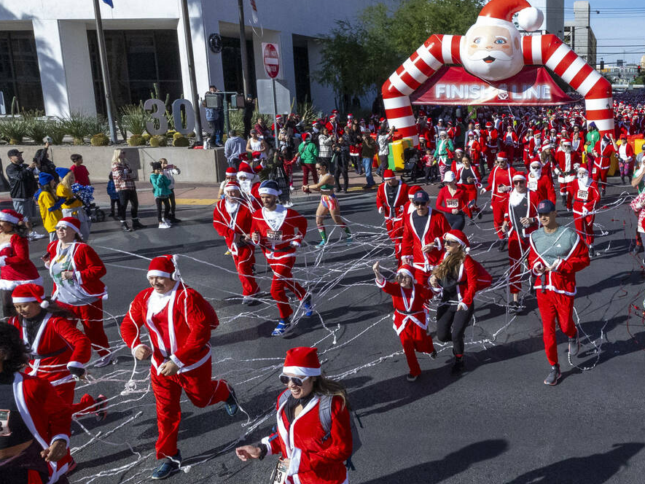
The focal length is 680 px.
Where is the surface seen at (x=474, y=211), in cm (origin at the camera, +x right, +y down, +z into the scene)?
(311, -62, 1402)

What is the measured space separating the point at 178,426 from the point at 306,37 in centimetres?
3649

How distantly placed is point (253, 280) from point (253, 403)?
3.33 meters

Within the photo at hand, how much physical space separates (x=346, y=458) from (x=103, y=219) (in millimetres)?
13047

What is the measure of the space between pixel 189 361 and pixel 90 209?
37.0 feet

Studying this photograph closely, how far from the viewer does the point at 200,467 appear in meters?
5.22

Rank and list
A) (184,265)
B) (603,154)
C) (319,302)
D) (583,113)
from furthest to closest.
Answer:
(583,113) → (603,154) → (184,265) → (319,302)

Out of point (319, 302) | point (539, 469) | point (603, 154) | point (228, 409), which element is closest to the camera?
point (539, 469)

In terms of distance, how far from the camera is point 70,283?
6849mm

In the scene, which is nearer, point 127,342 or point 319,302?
point 127,342

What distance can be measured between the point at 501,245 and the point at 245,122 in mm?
14221

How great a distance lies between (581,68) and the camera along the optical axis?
11.9 m

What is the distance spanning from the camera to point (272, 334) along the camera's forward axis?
805 cm

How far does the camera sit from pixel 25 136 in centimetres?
2430

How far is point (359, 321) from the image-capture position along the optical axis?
842cm

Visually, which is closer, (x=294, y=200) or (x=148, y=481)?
(x=148, y=481)

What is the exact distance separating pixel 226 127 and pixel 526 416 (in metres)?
18.6

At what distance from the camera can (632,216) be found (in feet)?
46.1

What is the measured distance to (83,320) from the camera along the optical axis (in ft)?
23.0

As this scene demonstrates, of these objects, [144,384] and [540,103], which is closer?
[144,384]

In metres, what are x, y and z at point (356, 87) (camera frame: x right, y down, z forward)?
(1.79, -8.05, 35.78)

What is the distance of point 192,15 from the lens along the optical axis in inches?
1118

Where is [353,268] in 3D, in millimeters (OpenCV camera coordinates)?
(484, 411, 10527)
